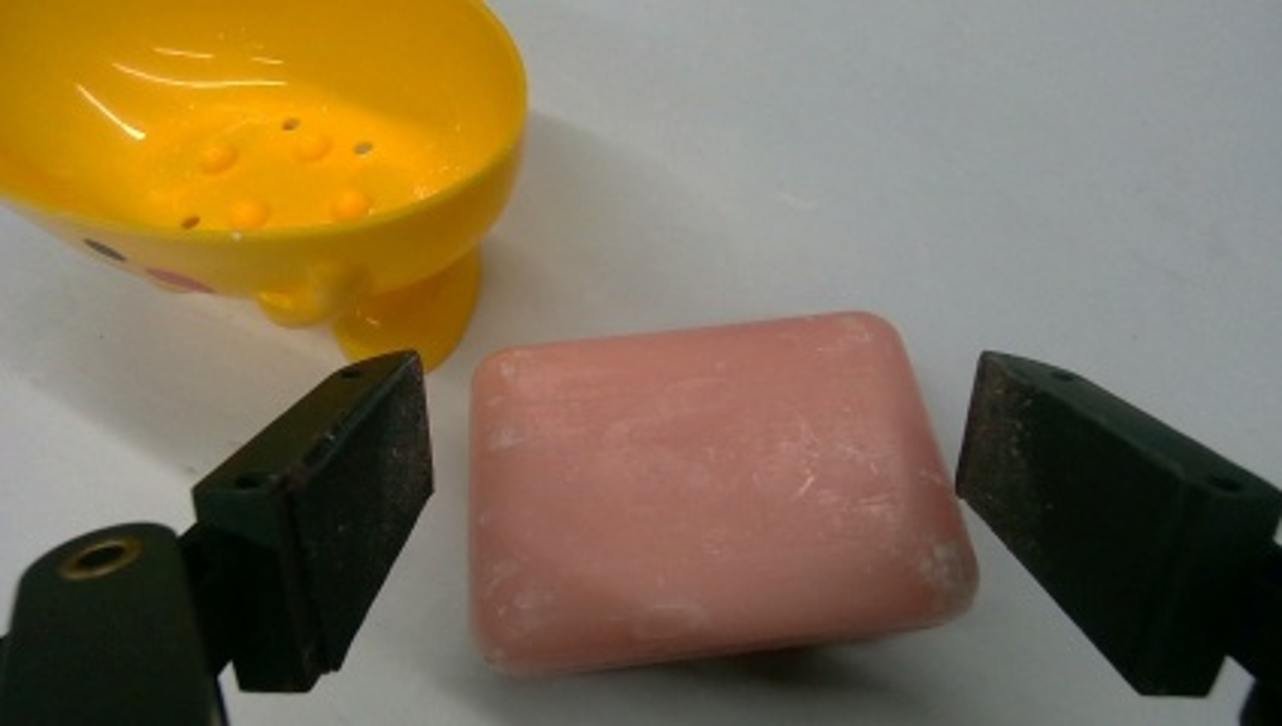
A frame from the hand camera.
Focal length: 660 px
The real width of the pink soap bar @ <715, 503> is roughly 5 centimeters.
